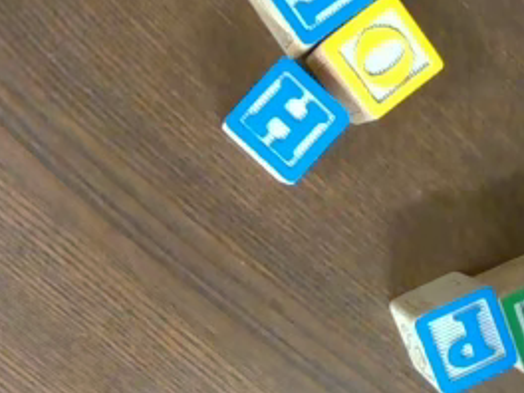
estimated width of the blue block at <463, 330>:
2.9 centimeters
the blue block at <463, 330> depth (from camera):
21.6 centimeters
